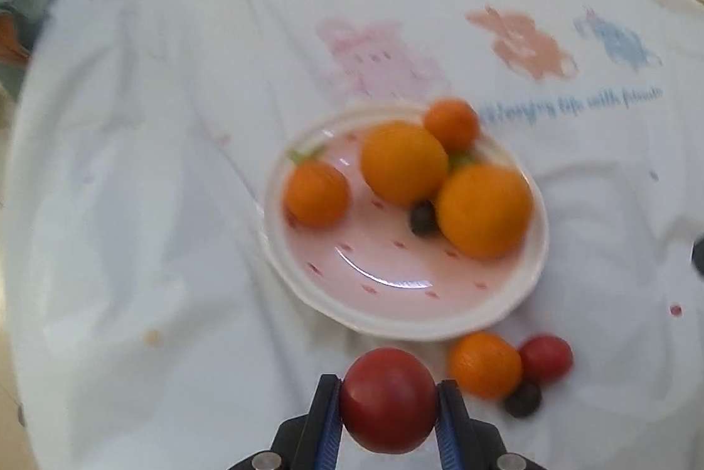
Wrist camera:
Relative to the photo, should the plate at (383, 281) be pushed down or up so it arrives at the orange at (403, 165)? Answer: up
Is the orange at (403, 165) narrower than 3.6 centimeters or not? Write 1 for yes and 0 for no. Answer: 0
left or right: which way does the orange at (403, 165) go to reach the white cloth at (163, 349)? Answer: left
